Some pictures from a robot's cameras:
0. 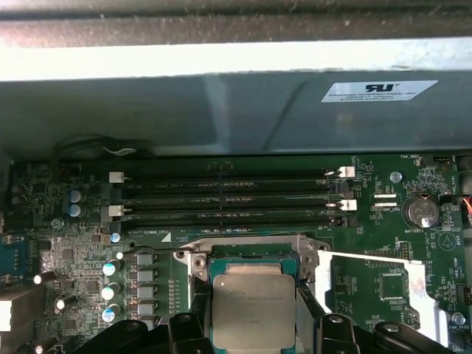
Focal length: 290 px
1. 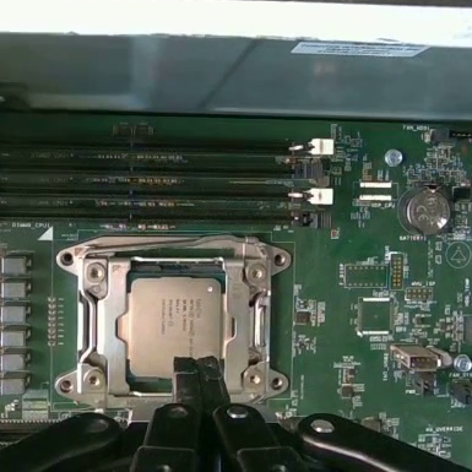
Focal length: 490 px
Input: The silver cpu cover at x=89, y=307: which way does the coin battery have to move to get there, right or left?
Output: left
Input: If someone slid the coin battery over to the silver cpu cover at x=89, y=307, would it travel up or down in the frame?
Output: down
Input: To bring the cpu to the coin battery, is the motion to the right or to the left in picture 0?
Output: right
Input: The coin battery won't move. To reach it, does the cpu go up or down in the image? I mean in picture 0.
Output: up
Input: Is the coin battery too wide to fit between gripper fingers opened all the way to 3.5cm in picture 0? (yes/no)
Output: no
